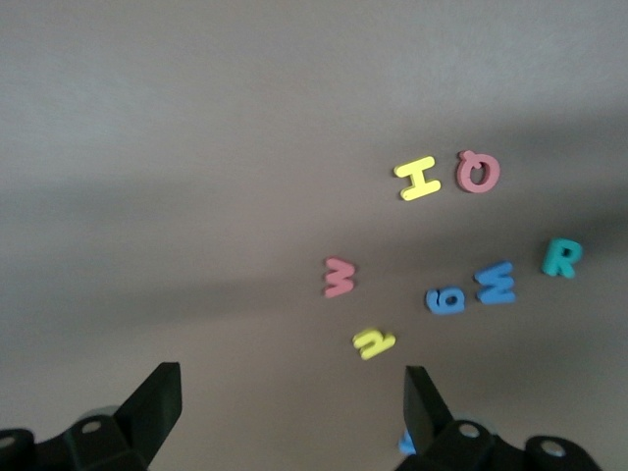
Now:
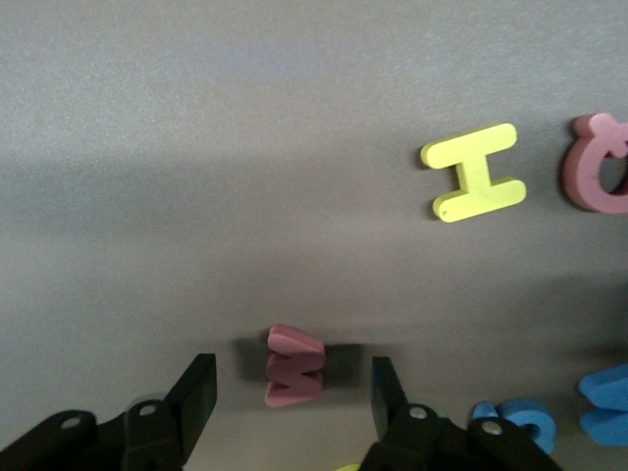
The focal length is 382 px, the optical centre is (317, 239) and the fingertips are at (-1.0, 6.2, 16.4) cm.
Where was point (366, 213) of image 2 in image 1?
[370, 198]
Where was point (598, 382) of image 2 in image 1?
[481, 272]
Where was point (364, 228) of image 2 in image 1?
[370, 205]
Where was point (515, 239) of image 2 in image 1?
[438, 207]
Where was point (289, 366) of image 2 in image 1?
[336, 275]
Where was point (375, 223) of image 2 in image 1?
[375, 203]
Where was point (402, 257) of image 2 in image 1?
[388, 218]
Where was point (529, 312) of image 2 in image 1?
[447, 241]
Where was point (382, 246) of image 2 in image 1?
[379, 214]
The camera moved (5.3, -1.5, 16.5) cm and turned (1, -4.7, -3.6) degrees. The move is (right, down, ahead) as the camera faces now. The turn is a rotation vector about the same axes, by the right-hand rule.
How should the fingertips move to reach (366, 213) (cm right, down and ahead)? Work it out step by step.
Same point in image 1: (370, 198)
Lens distortion: small
Without the rotation = (370, 198) rotated by (-1, 4.7, 3.6) degrees = (405, 209)
Disparity in x = 405 − 366 = 39 px
Pixels from centre = 405 − 317 = 88 px
Depth = (focal length × move right − pixels from centre × move ahead) / disparity = (382 × 5.3 − 88 × 16.5) / 39 = (2024.6 − 1452) / 39 = 572.6 / 39 = 14.7 cm
Right of the camera = (x − centre x) × depth / focal length = (366 − 317) × 14.7 / 382 = 1.9 cm
Down from the camera = (y − centre y) × depth / focal length = (213 − 239) × 14.7 / 382 = -1.0 cm
Offset = (right, down, depth) − fingertips = (1.9, -1.0, 14.7) − (-1.0, 6.2, 16.4) = (2.9, -7.2, -1.7) cm
Would the fingertips close on that exact spot? no
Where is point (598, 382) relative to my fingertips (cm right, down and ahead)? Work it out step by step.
Same point in image 1: (481, 272)
Lens distortion: small
Without the rotation = (481, 272) rotated by (-1, 4.7, 3.6) degrees = (517, 292)
Disparity in y = 292 − 382 = -90 px
Pixels from centre = 292 − 239 = 53 px
Depth = (focal length × move down − pixels from centre × move ahead) / disparity = (382 × (-1.5) − 53 × 16.5) / (-90) = (-573 − 874.5) / (-90) = -1447.5 / (-90) = 16.1 cm
Right of the camera ≈ 12.0 cm
Down from the camera ≈ 6.1 cm
Offset = (right, down, depth) − fingertips = (12.0, 6.1, 16.1) − (-1.0, 6.2, 16.4) = (13.0, -0.1, -0.3) cm
Would the fingertips close on that exact spot? no
